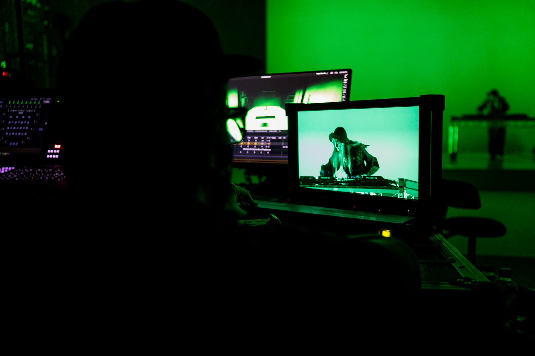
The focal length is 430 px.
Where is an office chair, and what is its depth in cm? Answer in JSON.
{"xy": [467, 222], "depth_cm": 431.7}
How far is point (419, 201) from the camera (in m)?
2.336
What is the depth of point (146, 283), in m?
1.577
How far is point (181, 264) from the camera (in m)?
1.556
